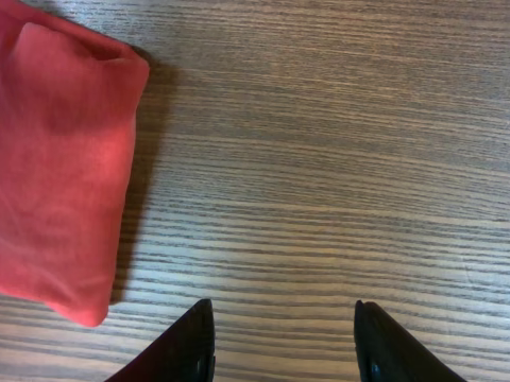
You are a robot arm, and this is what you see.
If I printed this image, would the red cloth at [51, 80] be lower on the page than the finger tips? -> No.
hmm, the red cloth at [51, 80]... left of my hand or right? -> Left.
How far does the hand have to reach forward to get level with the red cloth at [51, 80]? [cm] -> 7.7 centimeters.
